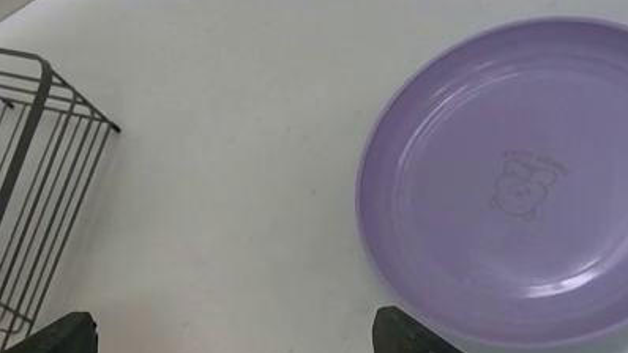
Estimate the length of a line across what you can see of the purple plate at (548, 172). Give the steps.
Physical size ≈ 19.1 cm
Edge pixels: (545, 19), (545, 345)
Size in the image = 345 - 19 = 326 px
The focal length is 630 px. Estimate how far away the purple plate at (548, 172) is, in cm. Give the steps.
Distance from the camera = focal length × physical size / size in the image = 630 × 19.1 / 326 = 36.9 cm
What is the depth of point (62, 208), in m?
0.585
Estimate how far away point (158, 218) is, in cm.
52.4
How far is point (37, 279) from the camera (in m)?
0.579
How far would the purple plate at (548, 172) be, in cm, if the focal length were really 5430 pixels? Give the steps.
Distance from the camera = focal length × physical size / size in the image = 5430 × 19.1 / 326 = 318.1 cm
